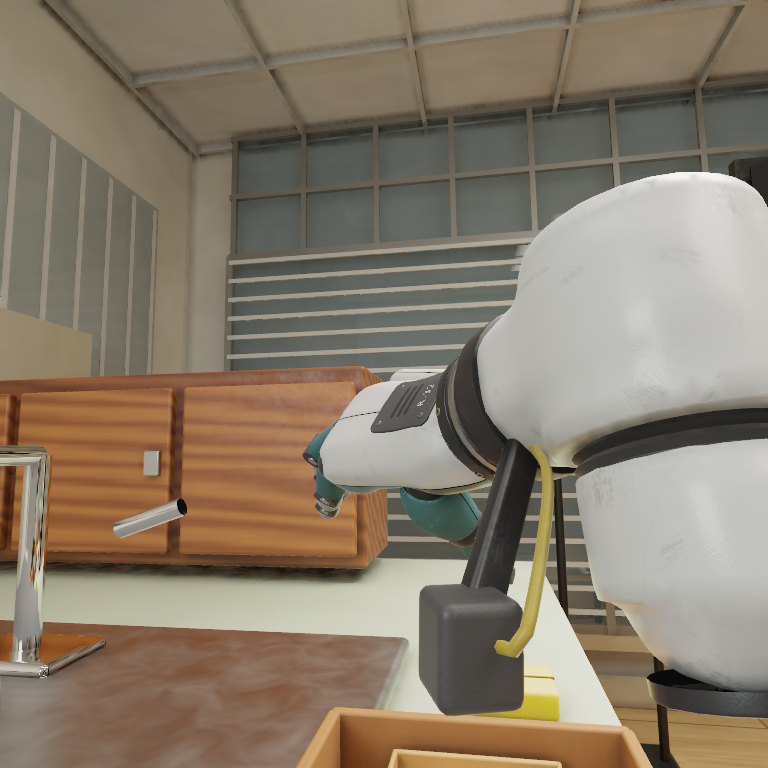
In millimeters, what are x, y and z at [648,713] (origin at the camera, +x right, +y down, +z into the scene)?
(1228, 1530, 2588)

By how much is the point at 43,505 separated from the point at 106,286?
2205 millimetres

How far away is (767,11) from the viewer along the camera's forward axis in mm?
2489

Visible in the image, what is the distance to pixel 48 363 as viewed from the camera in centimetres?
219.8

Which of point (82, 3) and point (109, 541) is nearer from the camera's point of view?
point (109, 541)

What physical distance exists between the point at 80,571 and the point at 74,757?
104.1cm

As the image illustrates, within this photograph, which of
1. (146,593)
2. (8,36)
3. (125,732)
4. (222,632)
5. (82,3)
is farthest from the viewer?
(82,3)

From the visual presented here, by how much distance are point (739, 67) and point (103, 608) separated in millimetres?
3597

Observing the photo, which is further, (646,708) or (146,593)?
(646,708)

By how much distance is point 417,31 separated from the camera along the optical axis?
2.579 m

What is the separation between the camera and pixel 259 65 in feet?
8.971

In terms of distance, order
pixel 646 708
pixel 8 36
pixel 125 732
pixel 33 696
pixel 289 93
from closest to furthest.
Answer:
1. pixel 125 732
2. pixel 33 696
3. pixel 8 36
4. pixel 646 708
5. pixel 289 93

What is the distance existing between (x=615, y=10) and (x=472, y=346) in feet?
9.682

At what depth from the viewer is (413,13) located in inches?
97.37

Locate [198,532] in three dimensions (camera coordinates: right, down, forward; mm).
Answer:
(-429, 344, 1289)

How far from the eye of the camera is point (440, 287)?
3045 millimetres

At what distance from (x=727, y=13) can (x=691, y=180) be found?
3203 millimetres

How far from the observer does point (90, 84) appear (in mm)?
2632

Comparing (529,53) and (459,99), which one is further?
(459,99)

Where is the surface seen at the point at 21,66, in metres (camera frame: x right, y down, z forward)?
(-1.450, -1.270, 2.229)

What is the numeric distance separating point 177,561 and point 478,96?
2833mm

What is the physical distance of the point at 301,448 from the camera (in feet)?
4.169

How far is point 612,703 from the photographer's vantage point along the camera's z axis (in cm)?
267.1
